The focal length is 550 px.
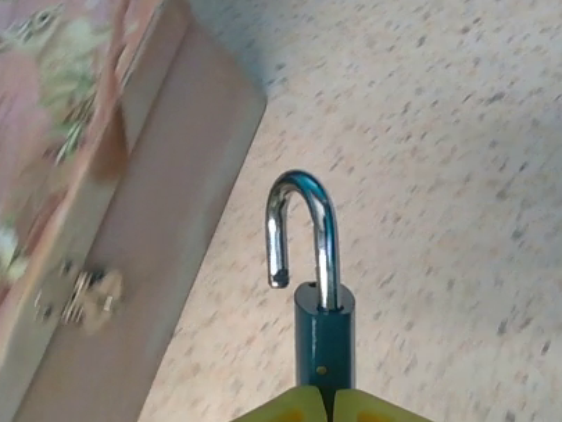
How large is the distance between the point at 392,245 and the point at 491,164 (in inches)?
2.07

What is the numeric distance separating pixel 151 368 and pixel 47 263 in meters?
0.09

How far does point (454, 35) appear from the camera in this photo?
243mm

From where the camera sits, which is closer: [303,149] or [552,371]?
[552,371]

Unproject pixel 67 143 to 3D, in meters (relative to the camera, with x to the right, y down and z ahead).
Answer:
(-0.075, -0.024, 0.197)

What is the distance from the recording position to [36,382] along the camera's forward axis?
191mm

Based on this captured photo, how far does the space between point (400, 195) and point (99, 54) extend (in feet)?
0.43

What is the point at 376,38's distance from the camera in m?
0.26

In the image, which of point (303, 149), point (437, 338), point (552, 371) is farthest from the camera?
point (303, 149)

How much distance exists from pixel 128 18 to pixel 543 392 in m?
0.20

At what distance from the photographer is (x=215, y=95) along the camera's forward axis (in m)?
0.24

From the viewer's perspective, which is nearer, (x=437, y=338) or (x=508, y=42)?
(x=437, y=338)

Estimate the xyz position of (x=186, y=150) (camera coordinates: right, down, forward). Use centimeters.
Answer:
(-3.9, -2.5, 23.0)

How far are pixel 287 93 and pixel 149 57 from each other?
0.292ft

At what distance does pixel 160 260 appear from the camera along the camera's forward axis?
0.768 ft

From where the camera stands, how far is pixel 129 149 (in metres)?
0.20

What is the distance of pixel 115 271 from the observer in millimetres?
213

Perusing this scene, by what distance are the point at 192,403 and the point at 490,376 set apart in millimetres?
127

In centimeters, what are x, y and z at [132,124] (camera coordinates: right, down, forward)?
(-5.3, -3.1, 19.9)

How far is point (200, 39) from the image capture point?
0.22 metres

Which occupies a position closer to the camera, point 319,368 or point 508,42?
point 319,368

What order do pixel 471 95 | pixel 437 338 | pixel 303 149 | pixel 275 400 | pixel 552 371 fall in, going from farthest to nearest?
1. pixel 303 149
2. pixel 471 95
3. pixel 437 338
4. pixel 552 371
5. pixel 275 400

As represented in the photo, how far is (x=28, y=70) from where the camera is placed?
220 millimetres
